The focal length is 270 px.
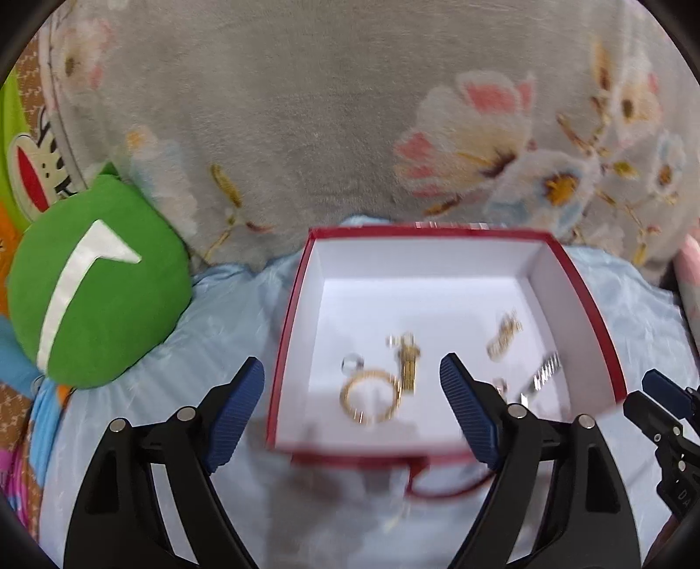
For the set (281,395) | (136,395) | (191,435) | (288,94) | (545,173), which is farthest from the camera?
(545,173)

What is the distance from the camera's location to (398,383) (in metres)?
0.27

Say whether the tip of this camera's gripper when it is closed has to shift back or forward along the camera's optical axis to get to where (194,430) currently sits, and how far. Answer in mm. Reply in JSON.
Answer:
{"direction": "back", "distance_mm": 66}

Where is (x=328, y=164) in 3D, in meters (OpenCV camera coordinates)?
(-0.026, -0.144, 0.302)

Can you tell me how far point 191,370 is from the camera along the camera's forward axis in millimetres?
288

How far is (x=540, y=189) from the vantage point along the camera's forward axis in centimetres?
30.4

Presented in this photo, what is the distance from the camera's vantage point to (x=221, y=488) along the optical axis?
0.611 feet

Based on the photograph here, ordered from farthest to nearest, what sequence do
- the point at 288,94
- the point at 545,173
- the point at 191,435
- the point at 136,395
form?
the point at 545,173
the point at 136,395
the point at 288,94
the point at 191,435

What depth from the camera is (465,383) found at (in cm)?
8.9

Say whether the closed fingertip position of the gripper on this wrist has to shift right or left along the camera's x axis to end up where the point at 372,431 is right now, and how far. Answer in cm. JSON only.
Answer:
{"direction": "right", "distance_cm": 2.2}

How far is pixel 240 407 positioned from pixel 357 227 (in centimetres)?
26.1

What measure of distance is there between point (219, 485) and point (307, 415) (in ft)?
0.41

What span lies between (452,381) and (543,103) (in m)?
0.33

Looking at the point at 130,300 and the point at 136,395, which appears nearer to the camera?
the point at 136,395

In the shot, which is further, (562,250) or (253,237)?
(253,237)

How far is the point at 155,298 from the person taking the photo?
0.32 meters

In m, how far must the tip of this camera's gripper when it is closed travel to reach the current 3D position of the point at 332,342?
0.18

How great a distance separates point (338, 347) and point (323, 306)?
6.5 cm

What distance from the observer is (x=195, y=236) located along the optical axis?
1.202 ft

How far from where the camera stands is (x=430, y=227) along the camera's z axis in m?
0.31

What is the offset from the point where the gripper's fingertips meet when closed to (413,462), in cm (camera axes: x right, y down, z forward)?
(4.7, 9.5, 3.1)

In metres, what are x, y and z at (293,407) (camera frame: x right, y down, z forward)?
(-0.051, 0.111, 0.221)

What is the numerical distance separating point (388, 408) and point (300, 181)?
0.28 metres

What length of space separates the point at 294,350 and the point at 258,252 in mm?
220

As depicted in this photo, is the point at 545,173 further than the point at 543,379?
Yes

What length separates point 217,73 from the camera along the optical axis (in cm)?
19.4

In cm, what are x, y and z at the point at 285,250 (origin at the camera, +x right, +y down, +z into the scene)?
(-9.8, -5.1, 40.2)
